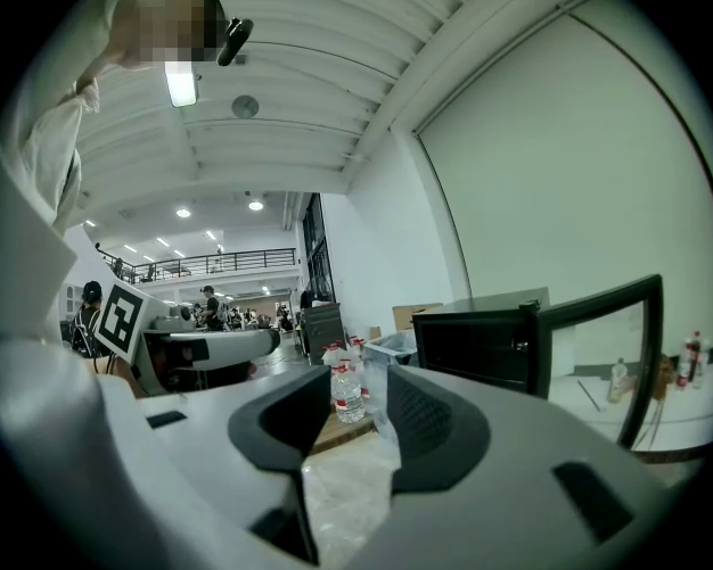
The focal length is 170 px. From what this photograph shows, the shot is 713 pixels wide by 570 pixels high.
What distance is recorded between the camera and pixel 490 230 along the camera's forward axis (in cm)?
92.5

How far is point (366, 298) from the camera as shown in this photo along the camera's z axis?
216.3cm

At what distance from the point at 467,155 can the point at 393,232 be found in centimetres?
89.3

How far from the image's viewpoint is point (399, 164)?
132.2cm

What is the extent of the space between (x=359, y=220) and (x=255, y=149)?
149.5 cm

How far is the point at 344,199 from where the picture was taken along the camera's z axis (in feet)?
7.799

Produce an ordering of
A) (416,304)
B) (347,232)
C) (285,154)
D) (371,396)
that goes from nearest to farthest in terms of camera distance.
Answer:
(371,396)
(416,304)
(285,154)
(347,232)

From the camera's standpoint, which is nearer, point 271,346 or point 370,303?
point 271,346

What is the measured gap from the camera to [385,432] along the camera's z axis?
3.422 ft

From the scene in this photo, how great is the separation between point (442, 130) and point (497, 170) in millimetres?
635

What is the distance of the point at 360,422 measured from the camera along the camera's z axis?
118.7 cm

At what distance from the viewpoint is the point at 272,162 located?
5.515ft

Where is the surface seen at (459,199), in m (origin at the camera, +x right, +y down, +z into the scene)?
(0.775, -0.639, 1.081)

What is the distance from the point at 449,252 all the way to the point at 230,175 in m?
2.399

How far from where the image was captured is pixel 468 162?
0.932 m

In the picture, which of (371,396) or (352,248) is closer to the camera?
(371,396)

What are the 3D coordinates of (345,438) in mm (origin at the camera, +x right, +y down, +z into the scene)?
(-86, 1199, 1074)
